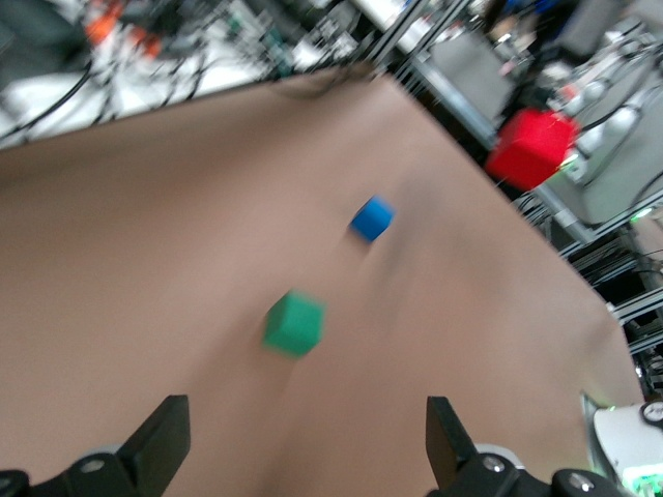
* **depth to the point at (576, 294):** 124 cm
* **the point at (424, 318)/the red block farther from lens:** The point at (424, 318)
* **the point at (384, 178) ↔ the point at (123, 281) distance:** 61 cm
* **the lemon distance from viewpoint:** Not in this picture
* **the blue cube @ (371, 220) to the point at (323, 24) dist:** 75 cm
